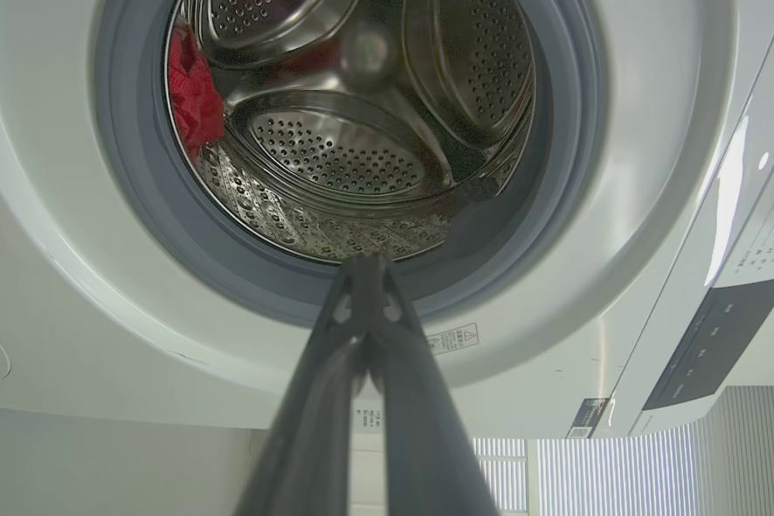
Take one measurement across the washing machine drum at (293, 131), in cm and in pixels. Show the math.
True span ~ 34.5 cm
Edge pixels: (100, 131), (598, 131)
Span in the image = 598 - 100 = 498 px
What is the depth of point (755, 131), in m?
0.27
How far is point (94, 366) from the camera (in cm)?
41.7
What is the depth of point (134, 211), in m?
0.34
